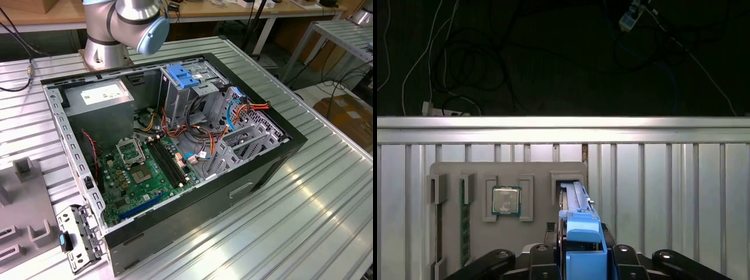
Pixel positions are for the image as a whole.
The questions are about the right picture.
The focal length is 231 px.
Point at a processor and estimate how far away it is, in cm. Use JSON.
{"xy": [505, 201], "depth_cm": 29.4}
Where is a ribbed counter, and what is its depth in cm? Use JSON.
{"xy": [668, 187], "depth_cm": 32.6}
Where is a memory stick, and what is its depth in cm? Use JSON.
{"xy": [465, 224], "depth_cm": 28.9}
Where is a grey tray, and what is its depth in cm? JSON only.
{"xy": [535, 171], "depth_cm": 30.8}
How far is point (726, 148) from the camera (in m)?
0.330
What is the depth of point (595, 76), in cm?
116.1
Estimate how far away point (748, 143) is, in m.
0.334
